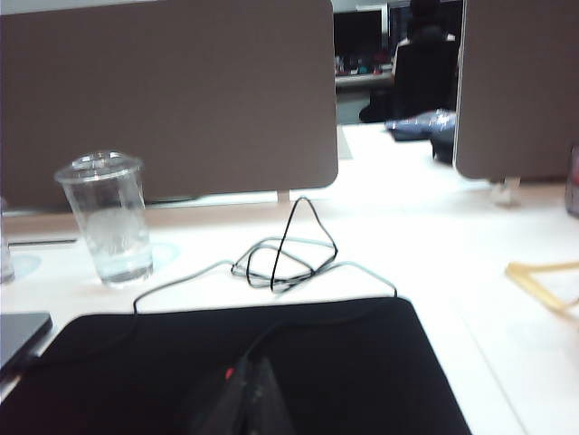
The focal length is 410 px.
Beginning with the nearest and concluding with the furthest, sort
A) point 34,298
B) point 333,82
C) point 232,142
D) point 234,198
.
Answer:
1. point 34,298
2. point 333,82
3. point 232,142
4. point 234,198

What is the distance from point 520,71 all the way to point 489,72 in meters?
0.046

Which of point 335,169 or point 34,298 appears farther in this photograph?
point 335,169

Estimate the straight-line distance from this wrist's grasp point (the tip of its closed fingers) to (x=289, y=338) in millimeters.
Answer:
297

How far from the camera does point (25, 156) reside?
0.724 metres

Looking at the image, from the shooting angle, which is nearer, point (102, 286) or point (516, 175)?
point (102, 286)

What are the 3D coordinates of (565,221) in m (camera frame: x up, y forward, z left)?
(-0.007, 0.574, -0.377)

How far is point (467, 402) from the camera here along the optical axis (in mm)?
305

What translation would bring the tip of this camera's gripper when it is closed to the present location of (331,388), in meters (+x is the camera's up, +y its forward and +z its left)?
(-0.098, 0.228, -0.038)

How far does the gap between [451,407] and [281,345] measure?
0.148m

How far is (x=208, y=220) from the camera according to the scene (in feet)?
2.247

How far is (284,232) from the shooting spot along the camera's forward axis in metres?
0.616

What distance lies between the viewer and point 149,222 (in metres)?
0.702

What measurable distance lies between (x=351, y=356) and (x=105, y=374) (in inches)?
8.39

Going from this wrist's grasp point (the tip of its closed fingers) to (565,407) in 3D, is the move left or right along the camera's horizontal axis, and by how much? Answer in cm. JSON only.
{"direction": "right", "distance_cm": 20.3}

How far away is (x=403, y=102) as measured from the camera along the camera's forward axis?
3066 mm

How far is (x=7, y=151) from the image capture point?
0.721 m

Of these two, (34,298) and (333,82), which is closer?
(34,298)

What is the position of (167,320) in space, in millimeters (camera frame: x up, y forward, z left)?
(-108, 427, 131)

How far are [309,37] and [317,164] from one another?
19.9 centimetres

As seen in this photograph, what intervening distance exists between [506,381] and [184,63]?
59.2 cm

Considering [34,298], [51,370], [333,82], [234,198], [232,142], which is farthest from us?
[234,198]

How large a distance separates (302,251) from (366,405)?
0.880 feet

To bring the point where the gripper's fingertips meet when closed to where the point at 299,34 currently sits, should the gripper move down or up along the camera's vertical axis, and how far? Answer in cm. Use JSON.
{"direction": "up", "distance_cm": 30.8}

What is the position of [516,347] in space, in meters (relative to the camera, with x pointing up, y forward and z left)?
(-0.112, 0.354, -0.189)

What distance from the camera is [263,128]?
681mm

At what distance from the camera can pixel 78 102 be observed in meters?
0.678
